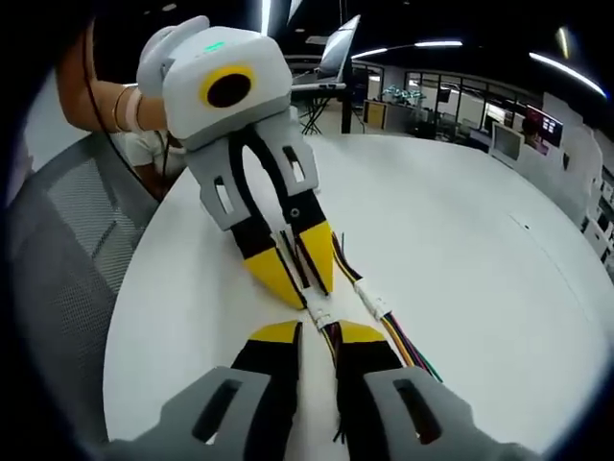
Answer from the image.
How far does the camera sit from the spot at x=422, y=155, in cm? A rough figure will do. Maybe 45 cm.
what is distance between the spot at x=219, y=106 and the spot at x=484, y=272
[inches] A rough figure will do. approx 10 in
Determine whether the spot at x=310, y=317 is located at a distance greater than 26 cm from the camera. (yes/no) No.
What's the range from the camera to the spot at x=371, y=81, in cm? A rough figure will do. 459 cm.
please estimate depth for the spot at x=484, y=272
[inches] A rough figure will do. Somewhere near 6 in.
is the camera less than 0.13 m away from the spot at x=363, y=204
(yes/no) No.
